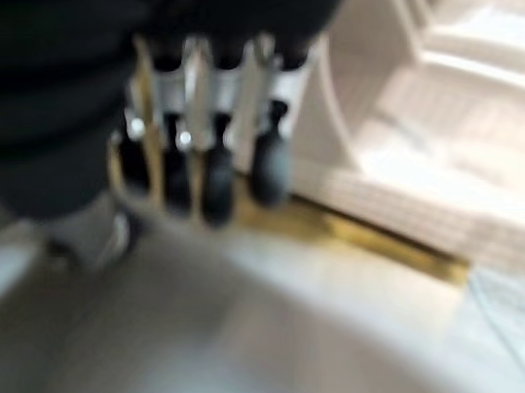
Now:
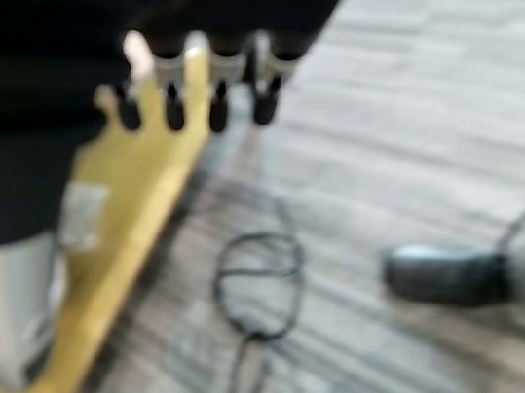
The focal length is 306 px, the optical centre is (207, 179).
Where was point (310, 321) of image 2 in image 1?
out of view
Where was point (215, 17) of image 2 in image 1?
on the gripper
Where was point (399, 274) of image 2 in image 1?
out of view
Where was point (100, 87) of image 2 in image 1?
on the gripper
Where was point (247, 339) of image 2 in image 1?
out of view
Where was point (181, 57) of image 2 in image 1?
on the gripper
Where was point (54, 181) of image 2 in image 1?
on the gripper
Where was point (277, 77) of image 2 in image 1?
on the gripper
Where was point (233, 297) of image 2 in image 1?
out of view
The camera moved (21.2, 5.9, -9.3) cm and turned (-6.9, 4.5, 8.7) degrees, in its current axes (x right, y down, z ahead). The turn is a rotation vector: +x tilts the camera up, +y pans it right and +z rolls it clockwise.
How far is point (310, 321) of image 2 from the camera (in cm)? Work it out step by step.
Same point in image 1: out of view, so can't triangulate
Depth ≈ 43.0 cm
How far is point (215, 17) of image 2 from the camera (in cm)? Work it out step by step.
Same point in image 1: it moves with the camera, so can't triangulate
Depth ≈ 8.3 cm
